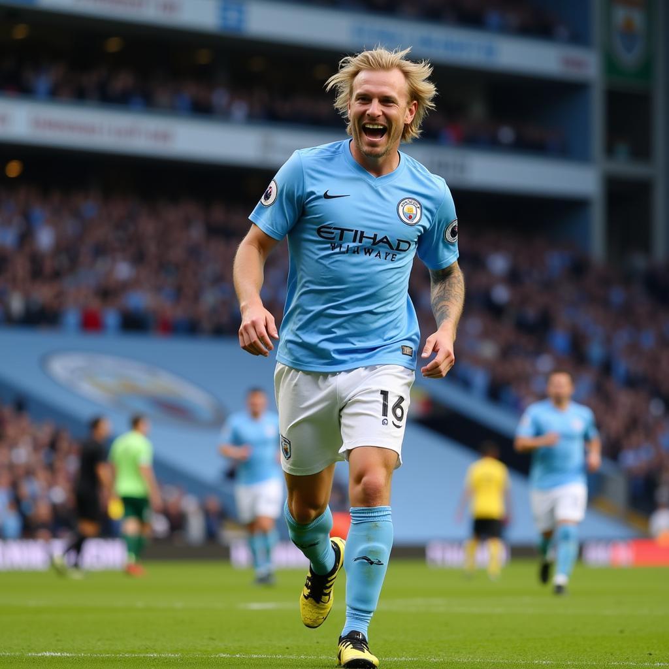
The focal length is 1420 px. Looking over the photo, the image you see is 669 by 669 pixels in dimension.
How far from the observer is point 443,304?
718cm

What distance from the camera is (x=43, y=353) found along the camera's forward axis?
32719mm

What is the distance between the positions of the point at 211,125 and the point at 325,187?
3501 cm

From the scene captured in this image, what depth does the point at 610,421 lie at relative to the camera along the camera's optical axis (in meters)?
37.3

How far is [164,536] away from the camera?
25.5m

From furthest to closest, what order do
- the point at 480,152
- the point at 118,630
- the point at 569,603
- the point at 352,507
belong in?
the point at 480,152
the point at 569,603
the point at 118,630
the point at 352,507

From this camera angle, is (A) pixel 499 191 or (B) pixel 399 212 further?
(A) pixel 499 191

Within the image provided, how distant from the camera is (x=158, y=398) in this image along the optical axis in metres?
32.8

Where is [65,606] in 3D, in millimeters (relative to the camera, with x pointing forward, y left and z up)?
(12609, 2396, -2420)

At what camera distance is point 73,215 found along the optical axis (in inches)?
1433

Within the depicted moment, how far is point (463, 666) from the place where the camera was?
6848 mm

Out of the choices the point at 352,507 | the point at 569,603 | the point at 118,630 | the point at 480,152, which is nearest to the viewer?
the point at 352,507

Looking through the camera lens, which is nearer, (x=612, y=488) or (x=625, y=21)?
(x=612, y=488)

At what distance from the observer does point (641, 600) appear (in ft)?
48.0

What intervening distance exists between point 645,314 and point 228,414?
16501 mm

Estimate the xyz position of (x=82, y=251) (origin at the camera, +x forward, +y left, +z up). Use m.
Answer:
(34.78, 6.18, 2.04)

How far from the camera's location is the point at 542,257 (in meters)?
45.2

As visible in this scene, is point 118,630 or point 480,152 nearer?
point 118,630

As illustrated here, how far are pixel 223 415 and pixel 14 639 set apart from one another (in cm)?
2464

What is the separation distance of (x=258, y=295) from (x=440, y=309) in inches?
41.5

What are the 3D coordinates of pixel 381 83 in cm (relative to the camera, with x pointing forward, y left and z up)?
(675, -23, 119)

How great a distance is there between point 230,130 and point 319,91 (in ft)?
21.8

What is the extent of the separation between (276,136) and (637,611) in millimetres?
31266
